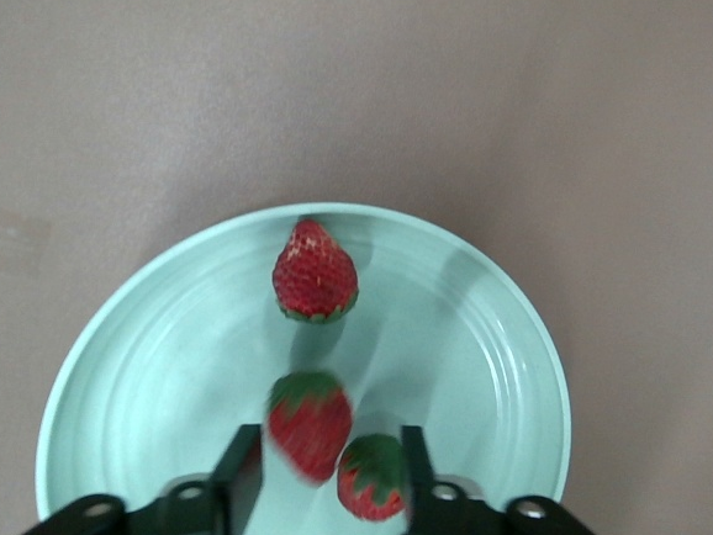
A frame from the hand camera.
what is distance of pixel (445, 148) to the camera
Report lengths in mm.
=> 195 mm
Compute the depth of pixel (549, 229) in camera coordinates. Report lengths in mm.
=> 207 mm
Pixel (598, 379) — depth? Report lengths in mm.
=> 220 mm
Is distance camera to pixel (517, 316) smaller than 100 mm?
=> no
From this vantage point, how far off is pixel (392, 412)? Report lengths in mm.
=> 201 mm
How far does the camera sit from pixel (246, 313)? Report lengths in mm.
=> 186 mm
